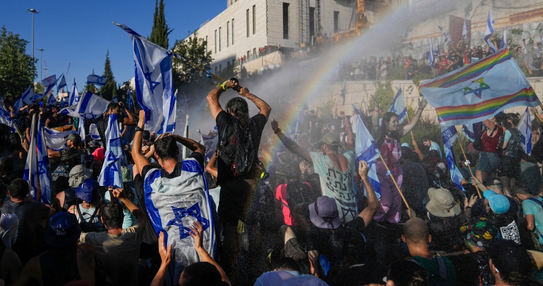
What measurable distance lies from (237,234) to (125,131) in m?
5.56

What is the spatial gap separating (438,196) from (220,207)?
8.39ft

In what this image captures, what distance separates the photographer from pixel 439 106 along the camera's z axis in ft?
15.4

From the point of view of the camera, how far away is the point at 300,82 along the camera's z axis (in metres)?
20.5

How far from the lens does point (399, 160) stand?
19.3 feet

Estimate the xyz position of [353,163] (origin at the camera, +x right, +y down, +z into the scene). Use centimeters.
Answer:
(98, 24, 435)

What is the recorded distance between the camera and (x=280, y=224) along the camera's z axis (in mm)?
4119

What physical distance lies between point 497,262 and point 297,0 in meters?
37.1

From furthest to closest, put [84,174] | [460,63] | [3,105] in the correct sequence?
[460,63] > [3,105] > [84,174]

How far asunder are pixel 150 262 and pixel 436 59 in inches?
532

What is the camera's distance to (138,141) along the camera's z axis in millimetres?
3217

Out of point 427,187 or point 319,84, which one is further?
point 319,84

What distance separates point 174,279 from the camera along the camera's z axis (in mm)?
2620

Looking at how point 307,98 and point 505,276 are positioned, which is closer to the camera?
point 505,276

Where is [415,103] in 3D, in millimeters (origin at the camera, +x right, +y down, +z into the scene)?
(5226, -1421, 13080)

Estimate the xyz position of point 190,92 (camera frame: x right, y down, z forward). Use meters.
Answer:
(-5.69, -3.60, 25.62)

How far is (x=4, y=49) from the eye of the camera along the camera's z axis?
2164 centimetres

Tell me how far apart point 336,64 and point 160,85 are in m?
17.3

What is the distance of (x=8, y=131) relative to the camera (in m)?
13.9

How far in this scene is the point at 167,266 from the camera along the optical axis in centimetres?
241

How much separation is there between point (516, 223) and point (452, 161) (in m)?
2.04

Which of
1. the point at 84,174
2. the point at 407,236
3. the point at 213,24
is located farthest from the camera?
the point at 213,24

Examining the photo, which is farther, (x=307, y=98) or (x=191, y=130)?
(x=307, y=98)
